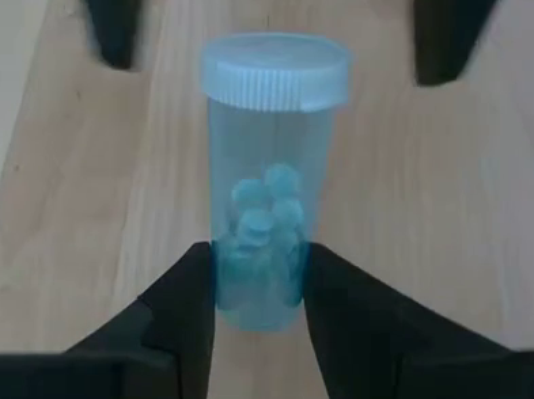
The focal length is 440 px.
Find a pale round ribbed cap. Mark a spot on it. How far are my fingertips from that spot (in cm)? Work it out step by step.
Where the fingertips would meet: pixel (262, 265), depth ~ 11.0 cm
Pale round ribbed cap: pixel (273, 71), depth ~ 6.7 cm
Forward = object depth - fingertip depth = 6.7 - 11.0 = -4.3 cm
Right of the fingertips ~ -0.2 cm
Down from the fingertips ~ -3.7 cm
Distance = sqrt(forward**2 + right**2 + down**2) = sqrt((-4.3)**2 + (-0.2)**2 + (-3.7)**2) = 5.7 cm
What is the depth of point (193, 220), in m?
0.143
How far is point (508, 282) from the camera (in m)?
0.130
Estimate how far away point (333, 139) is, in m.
0.148
